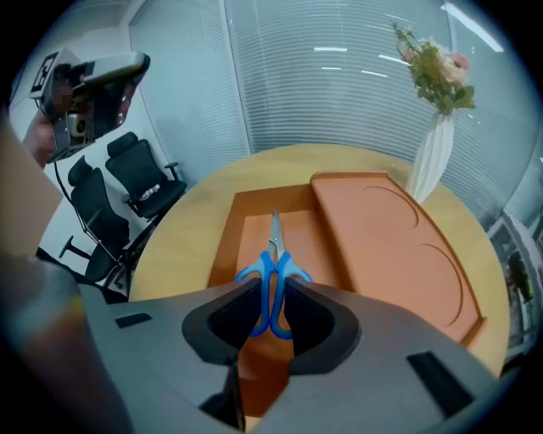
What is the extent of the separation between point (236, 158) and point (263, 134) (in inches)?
11.42

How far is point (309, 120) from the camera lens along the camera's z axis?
0.550 m

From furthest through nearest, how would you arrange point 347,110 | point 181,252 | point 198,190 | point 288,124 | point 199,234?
point 288,124, point 347,110, point 198,190, point 199,234, point 181,252

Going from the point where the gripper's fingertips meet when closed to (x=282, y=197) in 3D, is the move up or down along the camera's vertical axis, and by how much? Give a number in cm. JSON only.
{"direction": "up", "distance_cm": 8.5}

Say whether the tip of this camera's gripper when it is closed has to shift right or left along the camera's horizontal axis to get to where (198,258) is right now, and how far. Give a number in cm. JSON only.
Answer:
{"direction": "left", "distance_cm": 10.7}

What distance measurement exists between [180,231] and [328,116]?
74.5 centimetres

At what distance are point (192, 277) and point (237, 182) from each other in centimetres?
26.0

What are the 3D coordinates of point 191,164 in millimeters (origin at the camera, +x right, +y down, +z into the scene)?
(-789, -518, 1089)

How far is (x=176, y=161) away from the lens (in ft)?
3.704

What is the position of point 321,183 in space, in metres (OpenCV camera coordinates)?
(0.074, -0.049, 0.181)

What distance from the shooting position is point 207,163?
1.013m

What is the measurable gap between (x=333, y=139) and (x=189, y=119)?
1.023 m

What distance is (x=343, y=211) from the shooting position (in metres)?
0.140

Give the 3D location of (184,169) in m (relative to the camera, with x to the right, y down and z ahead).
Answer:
(-0.939, -0.505, 1.184)

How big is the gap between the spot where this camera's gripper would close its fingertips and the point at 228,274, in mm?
69

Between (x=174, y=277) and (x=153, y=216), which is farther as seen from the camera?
(x=153, y=216)

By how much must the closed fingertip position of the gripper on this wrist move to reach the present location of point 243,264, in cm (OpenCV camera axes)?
(-3.2, 1.5, 6.6)

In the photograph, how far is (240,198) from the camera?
0.672 ft

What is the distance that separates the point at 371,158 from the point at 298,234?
49.0 centimetres

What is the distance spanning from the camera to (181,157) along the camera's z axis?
1.066 m

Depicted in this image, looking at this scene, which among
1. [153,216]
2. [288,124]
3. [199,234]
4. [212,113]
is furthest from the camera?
[153,216]

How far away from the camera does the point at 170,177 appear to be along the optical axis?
4.169 ft

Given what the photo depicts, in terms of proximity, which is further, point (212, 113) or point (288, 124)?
point (212, 113)

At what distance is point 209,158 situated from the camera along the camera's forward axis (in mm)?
968

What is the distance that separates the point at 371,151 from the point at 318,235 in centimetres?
61.6

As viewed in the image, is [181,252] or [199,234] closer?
[181,252]

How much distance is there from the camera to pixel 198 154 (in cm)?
97.5
